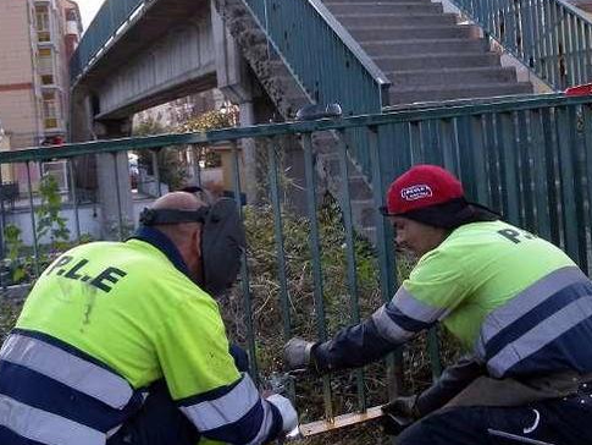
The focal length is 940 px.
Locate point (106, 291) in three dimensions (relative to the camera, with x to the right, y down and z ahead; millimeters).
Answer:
(-506, 186, 2601)

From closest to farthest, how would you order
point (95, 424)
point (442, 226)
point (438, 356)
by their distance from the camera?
point (95, 424)
point (442, 226)
point (438, 356)

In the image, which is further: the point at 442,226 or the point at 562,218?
the point at 562,218

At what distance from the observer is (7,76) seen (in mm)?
35500

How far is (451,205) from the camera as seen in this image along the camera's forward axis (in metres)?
3.53

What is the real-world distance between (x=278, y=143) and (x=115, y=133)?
31.0 m

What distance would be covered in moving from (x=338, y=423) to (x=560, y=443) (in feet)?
3.52

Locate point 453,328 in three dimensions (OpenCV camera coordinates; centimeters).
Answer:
(59, 40, 352)

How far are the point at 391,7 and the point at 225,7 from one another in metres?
2.05

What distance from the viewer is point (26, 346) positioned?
262 centimetres

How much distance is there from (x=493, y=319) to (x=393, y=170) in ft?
3.47

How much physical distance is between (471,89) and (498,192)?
5433mm

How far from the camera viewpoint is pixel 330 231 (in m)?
5.81

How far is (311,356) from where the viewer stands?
140 inches

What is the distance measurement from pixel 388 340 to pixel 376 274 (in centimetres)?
133

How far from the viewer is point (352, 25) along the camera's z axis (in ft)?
34.8

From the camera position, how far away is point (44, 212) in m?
4.01

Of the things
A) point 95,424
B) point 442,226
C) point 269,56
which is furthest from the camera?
point 269,56

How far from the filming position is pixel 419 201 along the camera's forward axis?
3.51 metres

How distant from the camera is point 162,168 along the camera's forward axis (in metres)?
4.79

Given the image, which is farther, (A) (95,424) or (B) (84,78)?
(B) (84,78)

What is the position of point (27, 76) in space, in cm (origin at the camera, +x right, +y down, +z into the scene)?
(-974, -533, 3539)
